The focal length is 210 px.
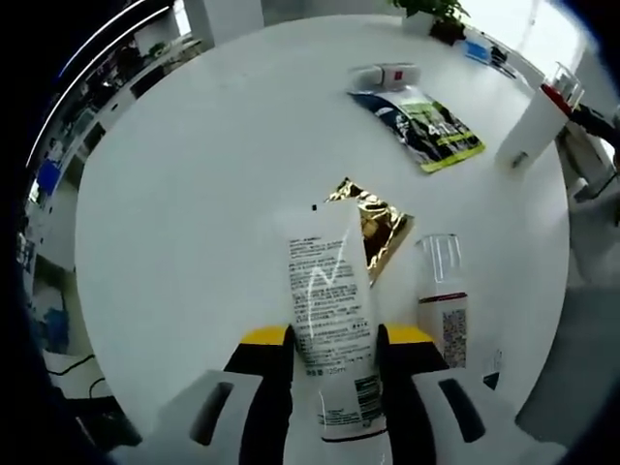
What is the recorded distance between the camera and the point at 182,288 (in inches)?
5.16

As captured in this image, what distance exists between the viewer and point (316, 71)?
0.802 ft

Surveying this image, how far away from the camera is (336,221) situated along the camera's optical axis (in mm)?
130

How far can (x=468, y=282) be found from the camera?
0.132 meters

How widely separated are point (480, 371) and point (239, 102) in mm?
396

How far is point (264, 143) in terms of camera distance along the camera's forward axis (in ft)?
0.593

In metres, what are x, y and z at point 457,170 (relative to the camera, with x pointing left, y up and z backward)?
(-0.127, 0.068, -0.169)

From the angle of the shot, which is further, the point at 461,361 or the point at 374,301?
the point at 374,301

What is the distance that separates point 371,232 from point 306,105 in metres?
0.174

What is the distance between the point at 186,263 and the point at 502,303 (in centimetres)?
26.8

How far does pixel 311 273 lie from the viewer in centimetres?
11.3

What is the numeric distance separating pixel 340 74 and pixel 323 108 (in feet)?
0.370

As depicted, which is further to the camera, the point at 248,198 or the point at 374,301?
the point at 248,198

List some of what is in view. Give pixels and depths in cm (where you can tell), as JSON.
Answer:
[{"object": "small bottle", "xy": [443, 300], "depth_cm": 10.1}, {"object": "round white table", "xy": [194, 194], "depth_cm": 16.2}, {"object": "red label", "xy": [383, 75], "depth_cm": 20.7}, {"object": "crumpled gold sachet", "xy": [373, 218], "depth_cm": 14.9}, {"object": "tall white pump bottle", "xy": [533, 121]}, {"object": "white tube", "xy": [329, 310], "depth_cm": 10.4}]

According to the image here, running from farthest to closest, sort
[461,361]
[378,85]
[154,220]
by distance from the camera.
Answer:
1. [378,85]
2. [154,220]
3. [461,361]

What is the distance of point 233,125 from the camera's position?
7.70 inches

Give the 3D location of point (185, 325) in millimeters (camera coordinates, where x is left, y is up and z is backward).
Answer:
(114, -68, -121)

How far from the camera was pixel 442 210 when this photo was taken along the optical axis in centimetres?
15.3
